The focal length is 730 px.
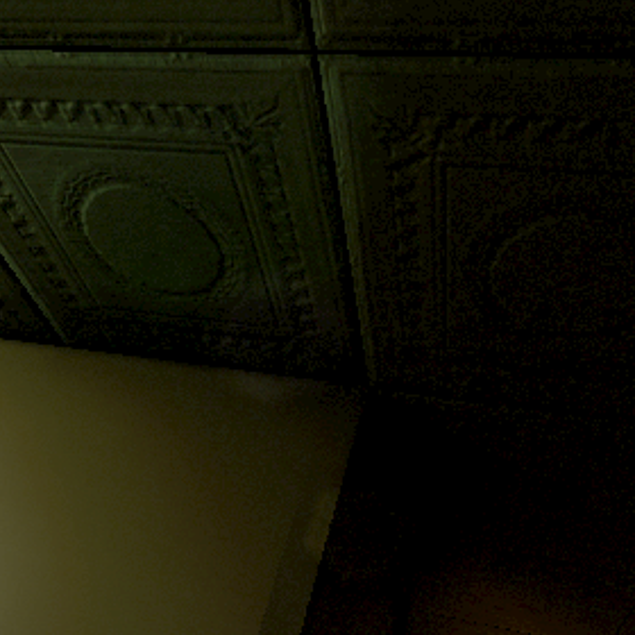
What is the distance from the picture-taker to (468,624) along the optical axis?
3527mm

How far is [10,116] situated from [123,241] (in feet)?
1.20

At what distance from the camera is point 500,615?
3.30 m

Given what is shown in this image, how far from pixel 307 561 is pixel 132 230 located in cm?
93

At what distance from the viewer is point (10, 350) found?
241 cm

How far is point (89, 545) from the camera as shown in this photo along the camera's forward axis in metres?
1.89

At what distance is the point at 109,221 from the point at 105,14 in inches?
21.1

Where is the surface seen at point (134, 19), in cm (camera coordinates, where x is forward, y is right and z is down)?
(140, -32, -51)

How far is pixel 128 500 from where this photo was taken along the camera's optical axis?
1.97 metres

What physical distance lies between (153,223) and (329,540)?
0.91m

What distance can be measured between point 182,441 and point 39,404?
51cm

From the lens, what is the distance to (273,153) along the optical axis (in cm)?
154

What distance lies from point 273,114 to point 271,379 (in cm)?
90

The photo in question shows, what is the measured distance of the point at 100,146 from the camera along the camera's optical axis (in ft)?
5.42

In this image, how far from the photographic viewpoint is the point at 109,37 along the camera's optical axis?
144 cm

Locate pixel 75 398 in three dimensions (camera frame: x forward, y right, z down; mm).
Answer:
(2232, -743, 259)

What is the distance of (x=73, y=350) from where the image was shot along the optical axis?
2362mm

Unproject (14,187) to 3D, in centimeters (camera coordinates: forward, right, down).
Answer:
(183, -72, -29)
